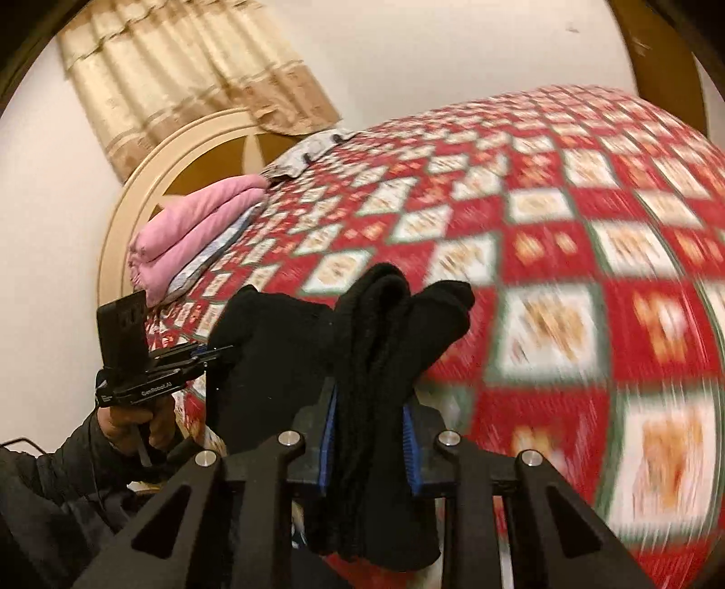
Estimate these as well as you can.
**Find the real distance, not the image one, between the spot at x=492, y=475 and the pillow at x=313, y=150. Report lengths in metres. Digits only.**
1.395

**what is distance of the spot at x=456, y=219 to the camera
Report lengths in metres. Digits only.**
0.348

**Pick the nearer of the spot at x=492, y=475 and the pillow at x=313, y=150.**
spot at x=492, y=475

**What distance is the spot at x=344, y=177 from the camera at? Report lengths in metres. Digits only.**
0.717

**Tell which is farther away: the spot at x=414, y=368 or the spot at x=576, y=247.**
spot at x=576, y=247

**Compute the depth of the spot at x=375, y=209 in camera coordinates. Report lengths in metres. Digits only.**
0.476

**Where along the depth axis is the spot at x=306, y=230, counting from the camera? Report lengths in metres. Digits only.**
0.551

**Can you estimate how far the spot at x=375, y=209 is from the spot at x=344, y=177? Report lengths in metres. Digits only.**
0.319

